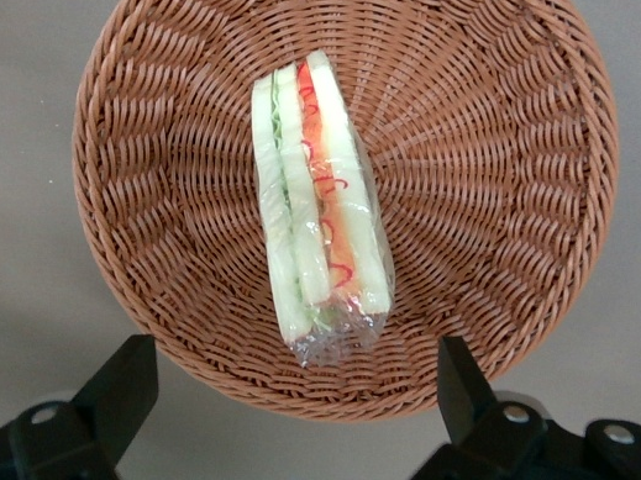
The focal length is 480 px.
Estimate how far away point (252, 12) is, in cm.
28.2
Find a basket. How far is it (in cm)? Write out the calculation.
Position in the image: (531, 73)
Opposite edges: (73, 154), (618, 154)
Apparent span = 618 - 73 = 545 px
Actual span ≈ 29.0 cm
Depth = focal length * actual span / apparent span = 480 * 29.0 / 545 = 25.5 cm
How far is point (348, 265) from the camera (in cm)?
20.1
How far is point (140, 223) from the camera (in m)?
0.290
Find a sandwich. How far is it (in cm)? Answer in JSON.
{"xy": [315, 209], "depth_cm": 21.2}
